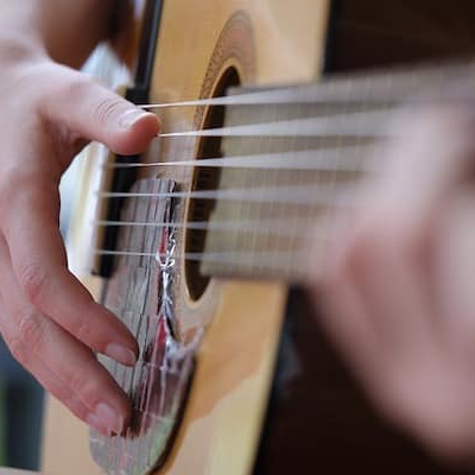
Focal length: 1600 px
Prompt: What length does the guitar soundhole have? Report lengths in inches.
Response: 3.9

